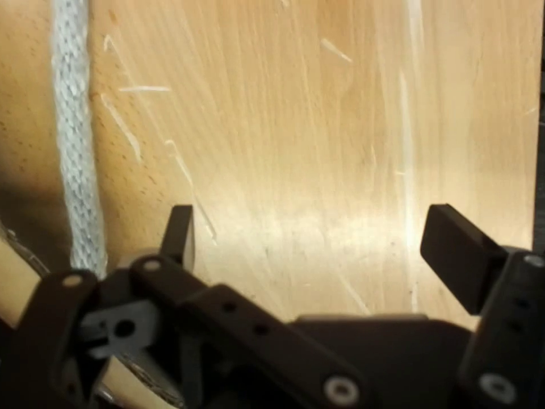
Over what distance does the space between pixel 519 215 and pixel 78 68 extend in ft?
0.91

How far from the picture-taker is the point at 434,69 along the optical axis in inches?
9.04

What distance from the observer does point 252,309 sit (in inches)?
3.47

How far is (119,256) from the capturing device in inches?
10.96

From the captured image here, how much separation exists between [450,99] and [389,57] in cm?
4.3

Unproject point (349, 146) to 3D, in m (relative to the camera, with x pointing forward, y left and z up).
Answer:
(0.247, -0.045, 0.034)

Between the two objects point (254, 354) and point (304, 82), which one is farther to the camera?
point (304, 82)

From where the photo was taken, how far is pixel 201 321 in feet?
0.29

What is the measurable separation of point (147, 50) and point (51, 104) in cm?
6.7

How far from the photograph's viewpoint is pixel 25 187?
0.841 feet

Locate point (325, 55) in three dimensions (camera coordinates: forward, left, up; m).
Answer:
(0.225, -0.028, 0.079)

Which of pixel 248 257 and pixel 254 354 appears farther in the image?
pixel 248 257

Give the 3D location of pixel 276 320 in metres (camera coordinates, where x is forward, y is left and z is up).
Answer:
(0.086, -0.001, -0.024)

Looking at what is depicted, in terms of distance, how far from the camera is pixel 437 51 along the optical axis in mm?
226

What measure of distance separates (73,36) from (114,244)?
133mm

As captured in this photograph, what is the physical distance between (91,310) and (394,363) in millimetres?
68

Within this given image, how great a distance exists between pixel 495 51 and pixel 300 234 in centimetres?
14.6

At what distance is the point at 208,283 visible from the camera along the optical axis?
287mm

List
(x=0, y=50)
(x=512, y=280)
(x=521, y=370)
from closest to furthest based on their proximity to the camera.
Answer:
1. (x=521, y=370)
2. (x=512, y=280)
3. (x=0, y=50)

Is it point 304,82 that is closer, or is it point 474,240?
point 474,240

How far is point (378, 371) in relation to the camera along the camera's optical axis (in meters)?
0.08

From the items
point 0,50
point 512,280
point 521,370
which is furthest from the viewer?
point 0,50

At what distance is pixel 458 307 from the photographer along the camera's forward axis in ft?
1.00
